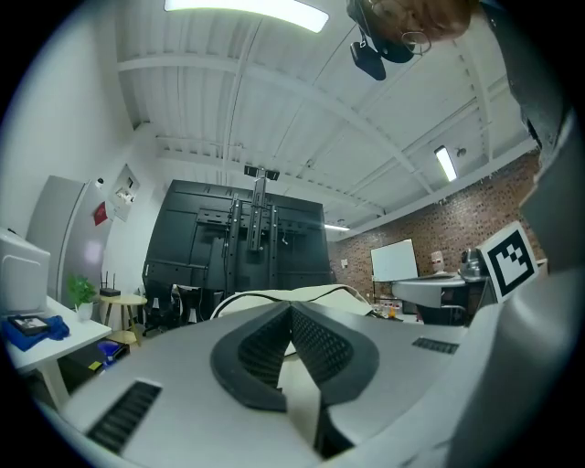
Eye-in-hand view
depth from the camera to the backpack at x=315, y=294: 28.3 centimeters
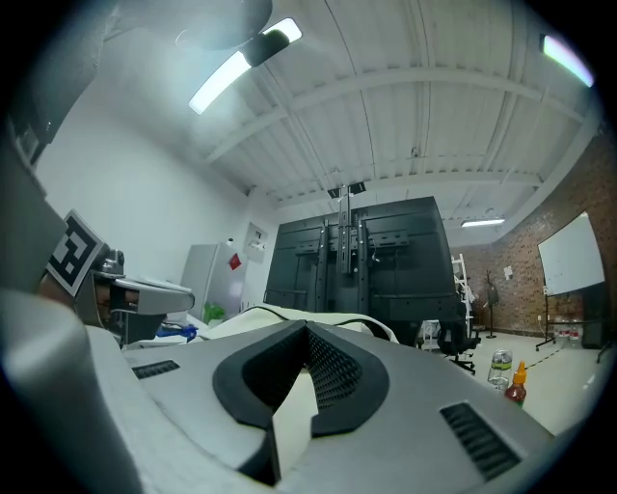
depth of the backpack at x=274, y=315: 29.1 centimeters
